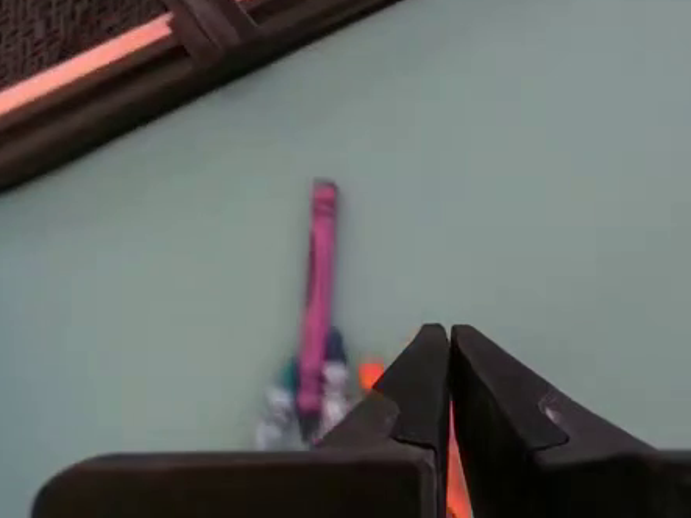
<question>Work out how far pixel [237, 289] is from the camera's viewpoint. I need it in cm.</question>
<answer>approximately 21 cm</answer>
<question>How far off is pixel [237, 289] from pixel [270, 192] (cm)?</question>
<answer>approximately 4 cm</answer>
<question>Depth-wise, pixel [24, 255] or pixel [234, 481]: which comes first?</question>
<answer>pixel [234, 481]</answer>
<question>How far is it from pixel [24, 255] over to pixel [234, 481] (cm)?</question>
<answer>approximately 23 cm</answer>
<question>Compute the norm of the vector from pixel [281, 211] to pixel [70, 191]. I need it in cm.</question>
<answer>approximately 9 cm</answer>
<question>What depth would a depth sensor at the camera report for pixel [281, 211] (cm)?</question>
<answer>approximately 22 cm</answer>
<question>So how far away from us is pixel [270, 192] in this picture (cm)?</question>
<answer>approximately 22 cm</answer>
